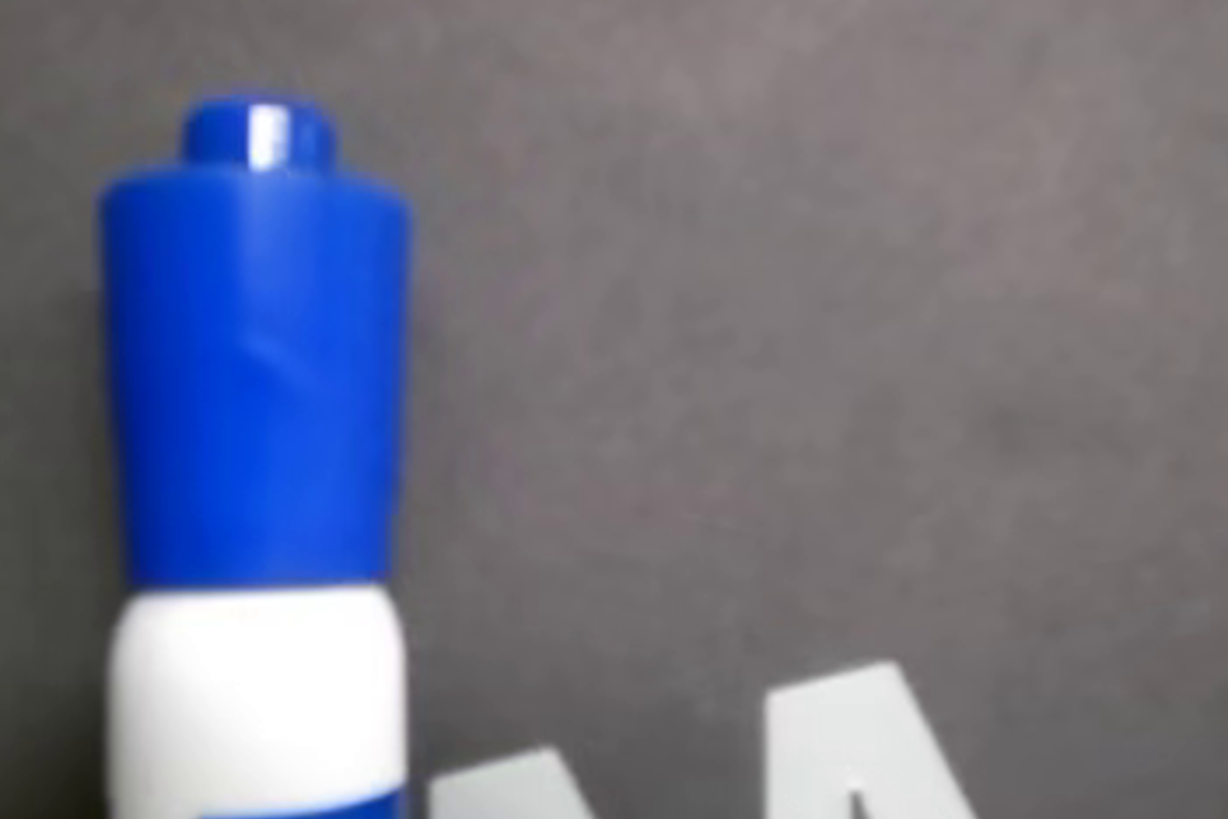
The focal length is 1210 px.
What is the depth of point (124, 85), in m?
0.081
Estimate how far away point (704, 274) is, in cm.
8.4
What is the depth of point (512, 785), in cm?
8.3
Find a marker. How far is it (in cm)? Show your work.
Position in the image: (253, 264)
Edges: (109, 699), (403, 697)
Span in pixels = √((403 - 109)² + (699 - 697)²) = 294 px
True span ≈ 1.6 cm
Distance = focal length × true span / span in pixels = 1210 × 1.6 / 294 = 6.6 cm
